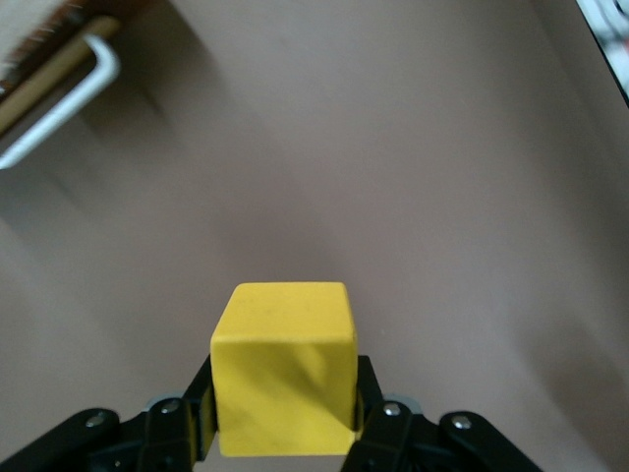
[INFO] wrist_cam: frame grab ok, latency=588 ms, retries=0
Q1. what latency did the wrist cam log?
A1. 588 ms

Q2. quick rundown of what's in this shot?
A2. A black gripper holds a yellow block over a plain greyish surface, with a blurry brown object and a white curved piece at the top left.

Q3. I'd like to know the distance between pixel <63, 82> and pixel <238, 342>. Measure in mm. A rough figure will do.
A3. about 387mm

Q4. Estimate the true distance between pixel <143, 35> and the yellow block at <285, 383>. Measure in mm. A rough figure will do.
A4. about 478mm

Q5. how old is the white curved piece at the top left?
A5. Can't tell its age from a photo.

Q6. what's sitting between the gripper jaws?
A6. A yellow block is between the black jaws.

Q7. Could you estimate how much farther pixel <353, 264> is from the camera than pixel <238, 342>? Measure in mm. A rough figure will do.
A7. about 386mm

